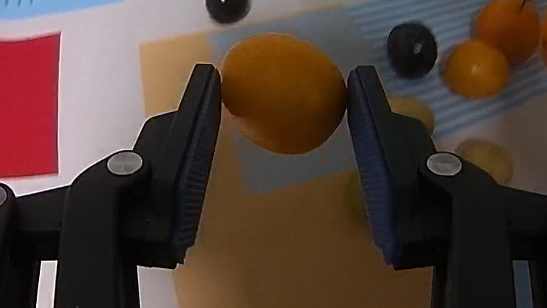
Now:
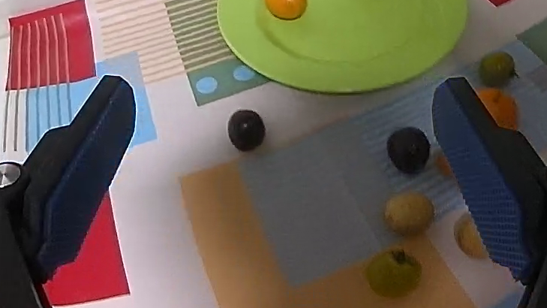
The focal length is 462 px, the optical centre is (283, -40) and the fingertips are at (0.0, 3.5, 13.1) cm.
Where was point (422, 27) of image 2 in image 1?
out of view
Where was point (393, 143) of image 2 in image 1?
[396, 40]
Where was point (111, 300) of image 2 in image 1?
[34, 177]
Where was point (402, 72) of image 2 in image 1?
out of view
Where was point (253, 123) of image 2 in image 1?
out of view
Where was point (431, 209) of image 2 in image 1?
[431, 124]
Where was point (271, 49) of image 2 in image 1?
out of view
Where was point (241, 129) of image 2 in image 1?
out of view
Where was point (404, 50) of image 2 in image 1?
out of view
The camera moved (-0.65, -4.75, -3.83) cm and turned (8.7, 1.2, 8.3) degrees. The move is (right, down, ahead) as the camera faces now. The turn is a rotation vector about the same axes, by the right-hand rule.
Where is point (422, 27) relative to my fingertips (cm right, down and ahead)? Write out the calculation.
Match in image 1: out of view, so can't triangulate
Depth by eye ≈ 36.6 cm
Right of the camera ≈ 11.5 cm
Down from the camera ≈ 5.5 cm
From the fingertips = (right, down, depth) - fingertips = (11.5, 5.5, 36.6) - (0.0, 3.5, 13.1) = (11.5, 2.0, 23.5) cm
Between the fingers? no
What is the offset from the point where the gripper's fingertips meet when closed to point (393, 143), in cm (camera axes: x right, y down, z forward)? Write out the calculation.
Match in image 1: (396, 40)
Lens distortion: too large to triangulate
Depth by eye ≈ 26.8 cm
Right of the camera ≈ 6.9 cm
Down from the camera ≈ 11.4 cm
From the fingertips = (right, down, depth) - fingertips = (6.9, 11.4, 26.8) - (0.0, 3.5, 13.1) = (6.9, 7.9, 13.7) cm
Between the fingers? no
